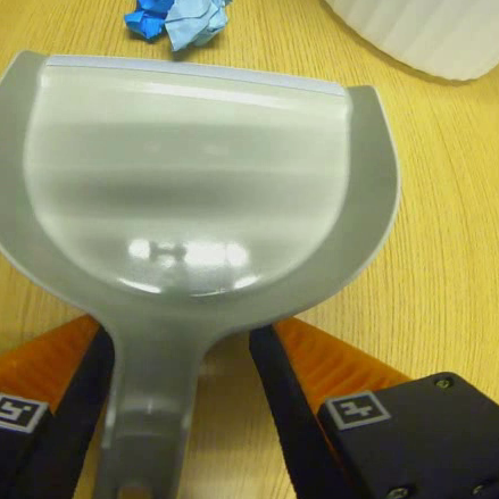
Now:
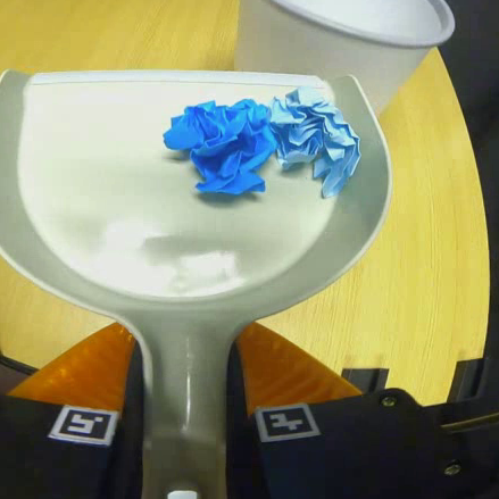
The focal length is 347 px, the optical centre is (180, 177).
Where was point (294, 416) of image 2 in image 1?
on the gripper
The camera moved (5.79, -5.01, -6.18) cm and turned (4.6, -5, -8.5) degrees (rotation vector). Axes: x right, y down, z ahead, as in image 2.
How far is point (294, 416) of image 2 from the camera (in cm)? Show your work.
In image 1: it moves with the camera, so can't triangulate
Estimated depth ≈ 6.1 cm
